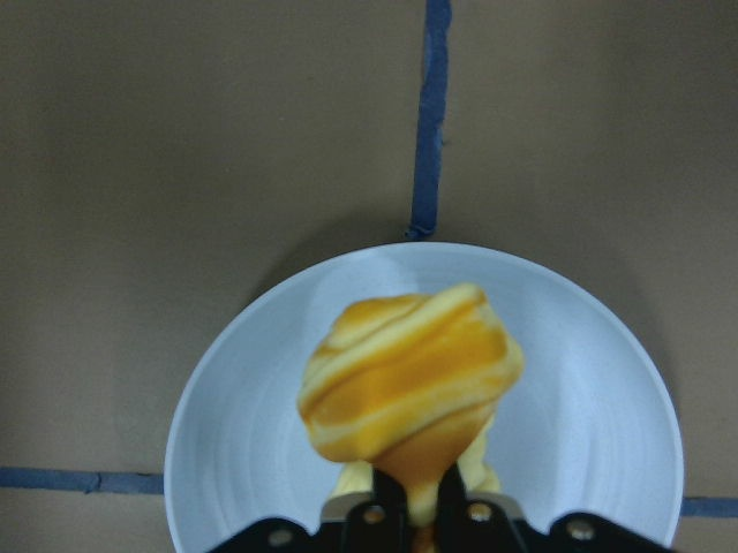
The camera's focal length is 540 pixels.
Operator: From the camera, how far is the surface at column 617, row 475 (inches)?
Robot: 8.8 in
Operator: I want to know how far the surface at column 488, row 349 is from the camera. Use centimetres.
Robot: 12.9 cm
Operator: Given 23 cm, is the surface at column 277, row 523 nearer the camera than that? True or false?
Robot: true
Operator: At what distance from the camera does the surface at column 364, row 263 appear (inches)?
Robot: 7.6 in
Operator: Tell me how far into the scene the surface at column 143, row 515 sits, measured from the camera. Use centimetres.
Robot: 23.9 cm
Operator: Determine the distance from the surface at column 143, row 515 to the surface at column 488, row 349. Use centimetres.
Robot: 19.2 cm
